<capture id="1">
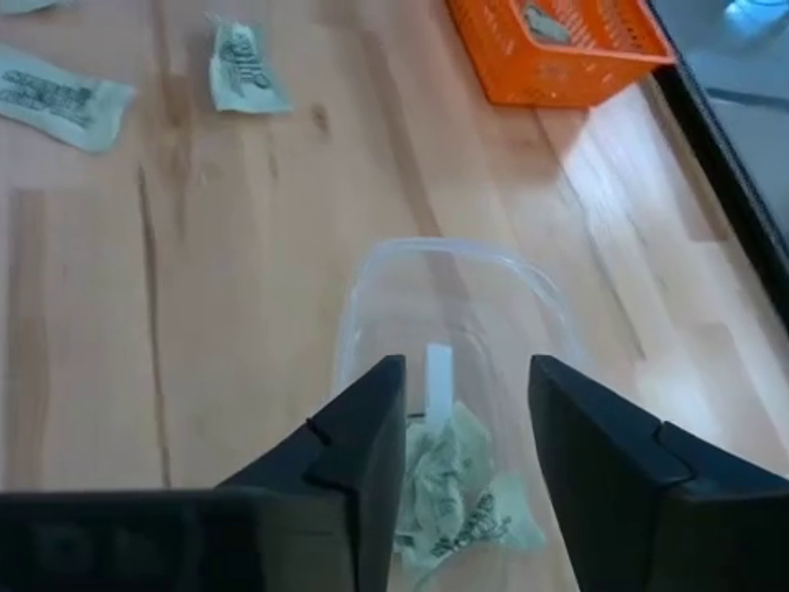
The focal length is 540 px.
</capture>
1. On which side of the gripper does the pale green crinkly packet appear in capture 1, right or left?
left
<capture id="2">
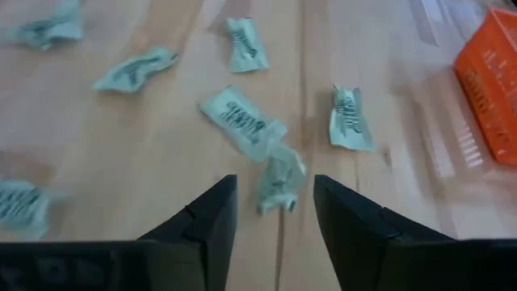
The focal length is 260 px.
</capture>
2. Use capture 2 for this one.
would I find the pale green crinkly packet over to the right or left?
left
